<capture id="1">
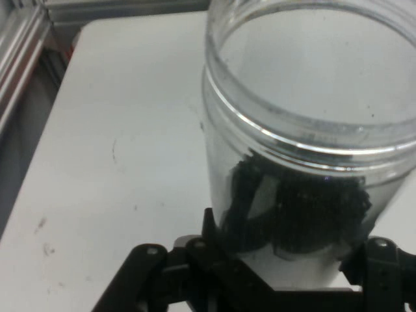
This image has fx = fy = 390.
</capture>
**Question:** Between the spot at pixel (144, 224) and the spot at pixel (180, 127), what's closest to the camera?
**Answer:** the spot at pixel (144, 224)

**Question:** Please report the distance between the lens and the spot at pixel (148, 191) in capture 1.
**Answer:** 17.6 in

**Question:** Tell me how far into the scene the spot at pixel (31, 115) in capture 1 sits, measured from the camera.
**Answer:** 33.0 in

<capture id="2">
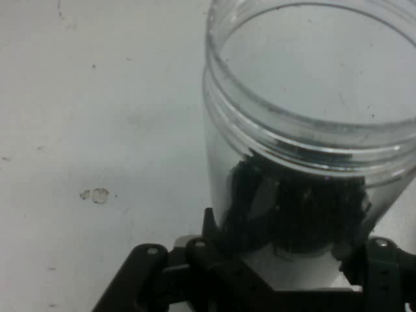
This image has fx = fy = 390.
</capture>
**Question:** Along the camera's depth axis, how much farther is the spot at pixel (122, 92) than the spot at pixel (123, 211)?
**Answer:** 2.2 in

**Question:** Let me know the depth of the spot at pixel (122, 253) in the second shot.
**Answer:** 10.0 in

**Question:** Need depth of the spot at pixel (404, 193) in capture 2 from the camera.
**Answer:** 10.1 in

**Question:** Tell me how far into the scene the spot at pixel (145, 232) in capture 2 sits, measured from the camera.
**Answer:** 10.2 in

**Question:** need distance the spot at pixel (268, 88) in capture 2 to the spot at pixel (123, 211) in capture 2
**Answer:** 5.5 in

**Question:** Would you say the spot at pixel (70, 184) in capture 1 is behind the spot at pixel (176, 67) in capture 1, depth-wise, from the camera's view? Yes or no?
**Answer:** no

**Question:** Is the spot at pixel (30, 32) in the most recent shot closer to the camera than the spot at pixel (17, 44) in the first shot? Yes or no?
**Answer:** yes

